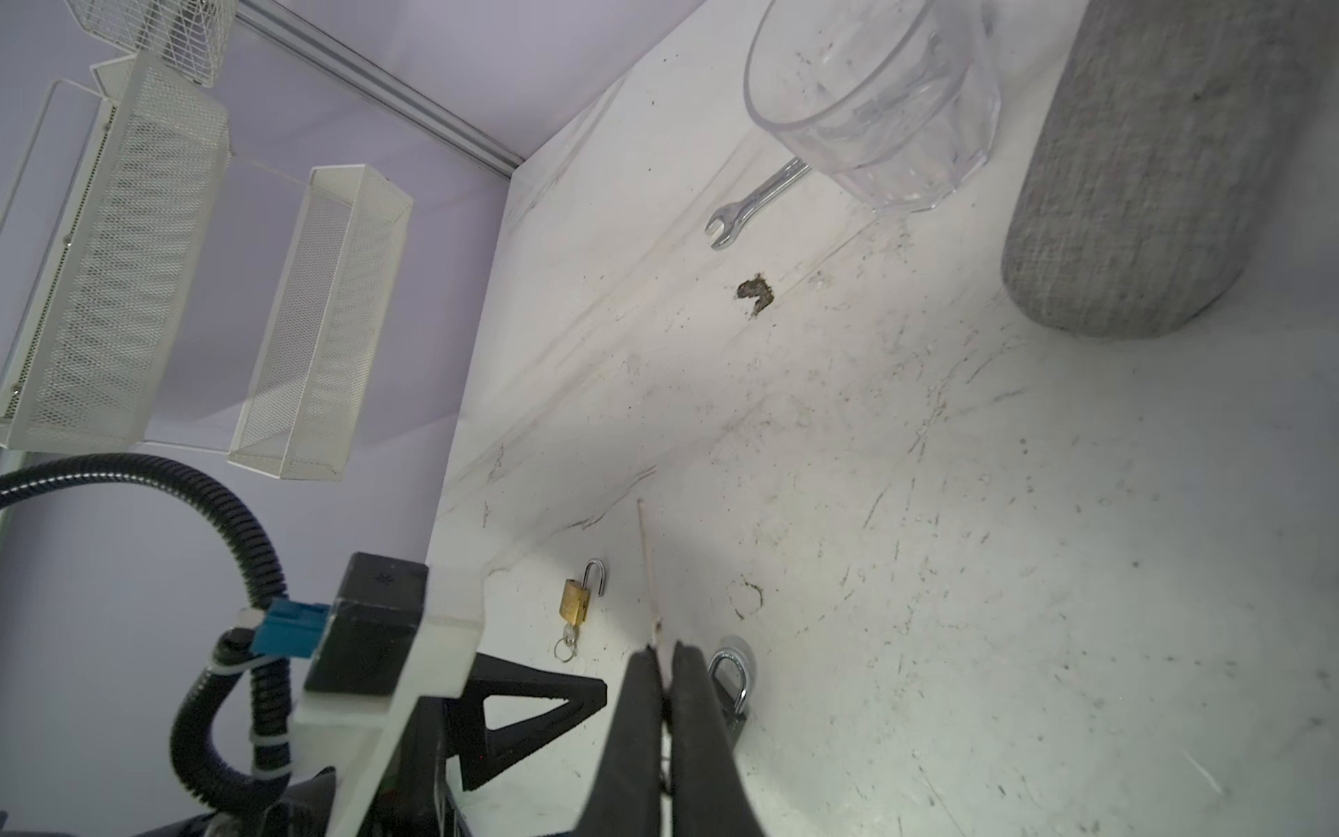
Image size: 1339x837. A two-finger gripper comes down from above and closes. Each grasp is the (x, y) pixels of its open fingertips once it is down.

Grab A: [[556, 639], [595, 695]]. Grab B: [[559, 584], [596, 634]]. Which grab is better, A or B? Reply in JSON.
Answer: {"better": "B", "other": "misses"}

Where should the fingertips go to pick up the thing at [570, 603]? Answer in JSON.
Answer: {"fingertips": [[575, 555], [581, 652]]}

